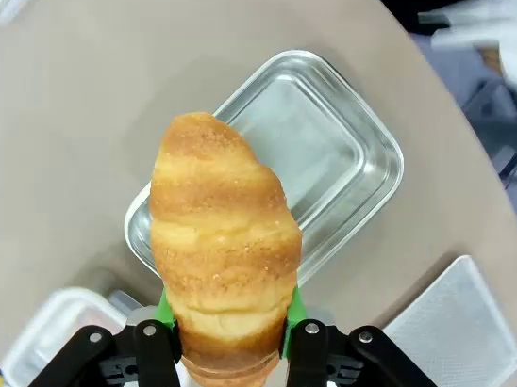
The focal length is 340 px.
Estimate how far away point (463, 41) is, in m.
0.334
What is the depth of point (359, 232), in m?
0.290
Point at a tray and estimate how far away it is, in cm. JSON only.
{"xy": [308, 126], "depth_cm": 26.3}
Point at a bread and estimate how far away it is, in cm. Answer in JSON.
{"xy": [226, 234], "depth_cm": 10.3}
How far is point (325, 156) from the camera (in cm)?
27.0
